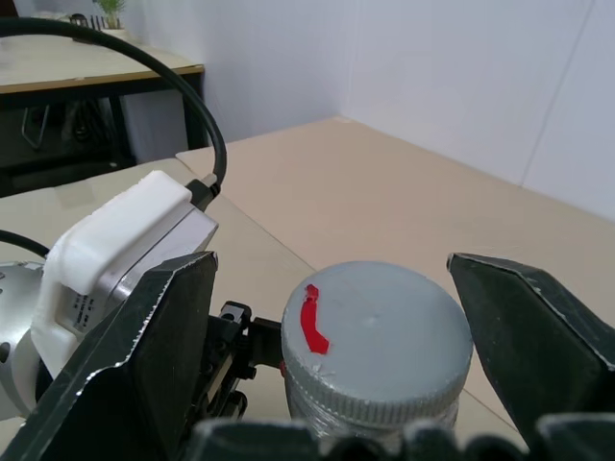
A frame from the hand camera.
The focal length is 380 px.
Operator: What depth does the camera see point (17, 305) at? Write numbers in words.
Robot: Fifteen centimetres.
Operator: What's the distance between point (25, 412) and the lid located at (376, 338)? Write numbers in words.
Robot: Fifteen centimetres.
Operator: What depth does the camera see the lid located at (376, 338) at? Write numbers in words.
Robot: Nine centimetres.
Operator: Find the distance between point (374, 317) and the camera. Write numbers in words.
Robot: Nine centimetres.
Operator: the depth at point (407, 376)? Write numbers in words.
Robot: Eight centimetres.
